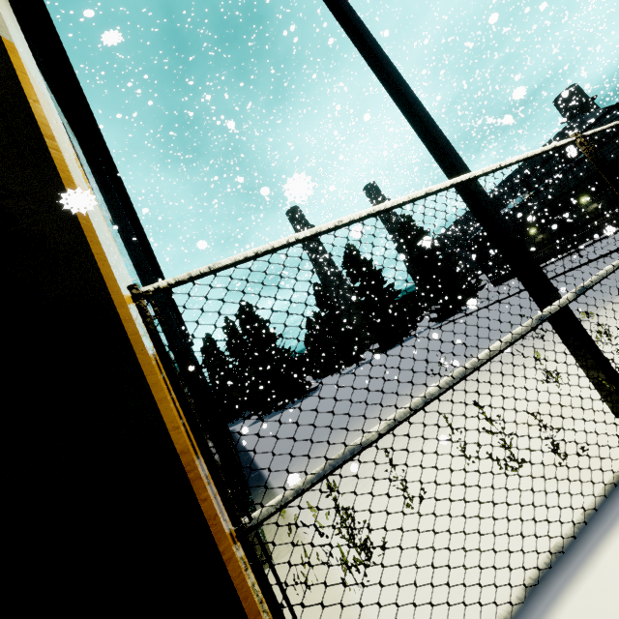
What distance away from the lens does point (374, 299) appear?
37750 mm

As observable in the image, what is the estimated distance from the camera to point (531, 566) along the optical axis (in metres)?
2.22

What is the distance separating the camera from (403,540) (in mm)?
3197

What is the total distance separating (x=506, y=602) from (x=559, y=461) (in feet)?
5.16

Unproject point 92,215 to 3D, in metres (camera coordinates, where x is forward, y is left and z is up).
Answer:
(2.10, 1.48, 0.64)

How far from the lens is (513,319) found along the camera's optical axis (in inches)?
509

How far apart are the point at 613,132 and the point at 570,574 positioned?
4243 cm

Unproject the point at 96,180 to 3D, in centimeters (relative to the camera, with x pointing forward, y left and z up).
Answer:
(1249, 861, 521)

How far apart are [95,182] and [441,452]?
1477 cm

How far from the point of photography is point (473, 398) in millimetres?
6531

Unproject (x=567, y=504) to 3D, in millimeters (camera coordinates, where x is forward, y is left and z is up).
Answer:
(2557, -2129, -1610)

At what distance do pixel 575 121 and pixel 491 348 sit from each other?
74.7m

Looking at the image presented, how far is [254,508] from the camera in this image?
273 inches

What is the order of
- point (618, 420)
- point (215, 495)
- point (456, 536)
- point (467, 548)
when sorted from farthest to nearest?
point (618, 420), point (456, 536), point (467, 548), point (215, 495)

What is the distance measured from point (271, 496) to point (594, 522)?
6607 millimetres

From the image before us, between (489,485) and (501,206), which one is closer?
(489,485)

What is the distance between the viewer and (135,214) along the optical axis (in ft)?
60.2

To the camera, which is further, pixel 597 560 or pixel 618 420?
pixel 618 420

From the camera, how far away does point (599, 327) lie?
20.3ft

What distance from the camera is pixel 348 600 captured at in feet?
9.25

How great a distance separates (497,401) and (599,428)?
6.86 feet

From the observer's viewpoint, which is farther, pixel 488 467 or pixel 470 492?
pixel 488 467

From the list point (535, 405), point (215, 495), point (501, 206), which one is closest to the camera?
point (215, 495)
